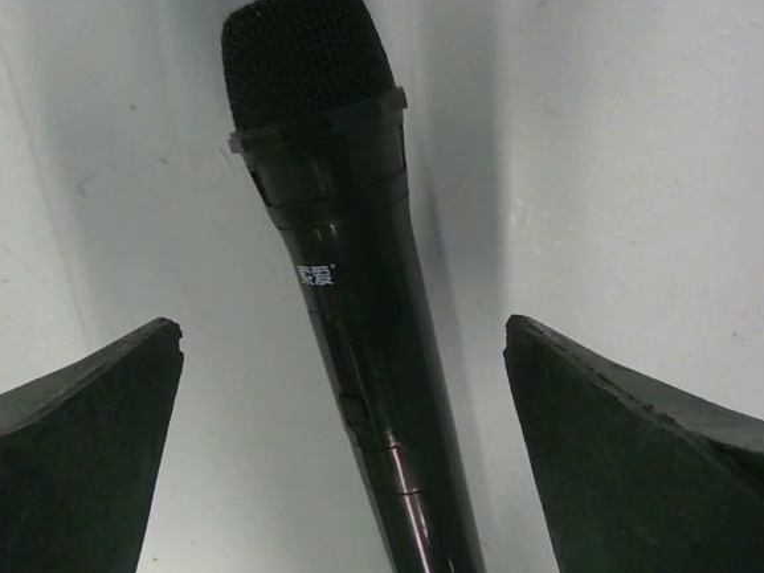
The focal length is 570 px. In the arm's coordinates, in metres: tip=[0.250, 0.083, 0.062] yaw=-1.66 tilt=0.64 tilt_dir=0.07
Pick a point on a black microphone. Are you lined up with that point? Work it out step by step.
Black microphone: pixel (317, 99)
Where the gripper would land if it went straight down: (346, 314)
Error right in the image ≈ -0.006 m
Error up in the image ≈ 0.058 m
Image right, in the arm's axes = (cos(yaw), sin(yaw)) = (cos(-1.66), sin(-1.66)) = (-0.089, -0.996)
Image up, in the arm's axes = (-sin(yaw), cos(yaw)) = (0.996, -0.089)
Move = error right × image right + error up × image up = -0.006 × (-0.089, -0.996) + 0.058 × (0.996, -0.089) = (0.058, 0.001) m
New position = tip + move = (0.250, 0.083) + (0.058, 0.001) = (0.308, 0.084) m
Length of the move = √(0.058² + 0.001²) = 0.058 m
Lined up (within 0.02 m)? 0.058 ≥ 0.02, so no
